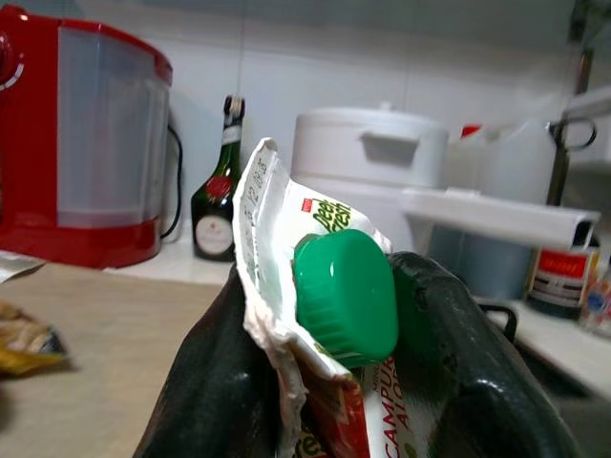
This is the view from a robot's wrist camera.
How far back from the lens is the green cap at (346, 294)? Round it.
The green cap at (346, 294) is at a depth of 7 cm.

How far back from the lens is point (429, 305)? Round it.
Point (429, 305) is at a depth of 7 cm.

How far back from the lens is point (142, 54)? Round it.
Point (142, 54) is at a depth of 45 cm.

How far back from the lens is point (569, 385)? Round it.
Point (569, 385) is at a depth of 28 cm.

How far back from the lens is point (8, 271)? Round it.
Point (8, 271) is at a depth of 39 cm.

